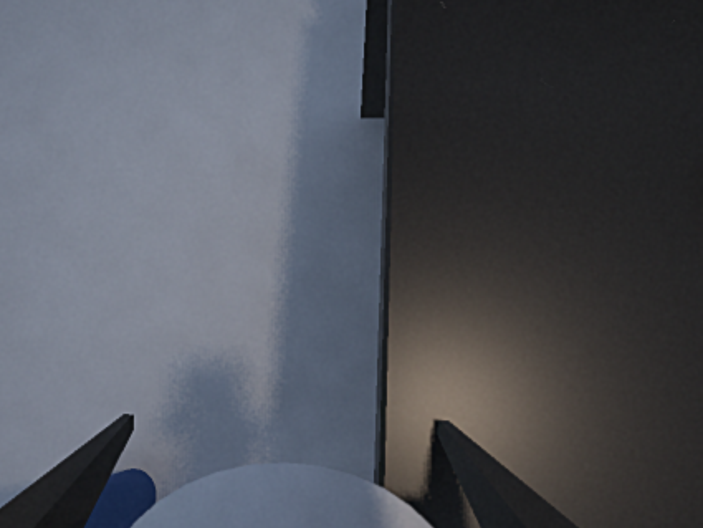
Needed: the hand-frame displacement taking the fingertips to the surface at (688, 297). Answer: 0.145 meters to the right, then 0.042 meters up, then 0.014 meters forward.
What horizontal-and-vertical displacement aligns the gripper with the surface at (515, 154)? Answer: 0.094 meters to the right, then 0.094 meters up.
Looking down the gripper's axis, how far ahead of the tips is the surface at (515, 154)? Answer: 0.047 meters.
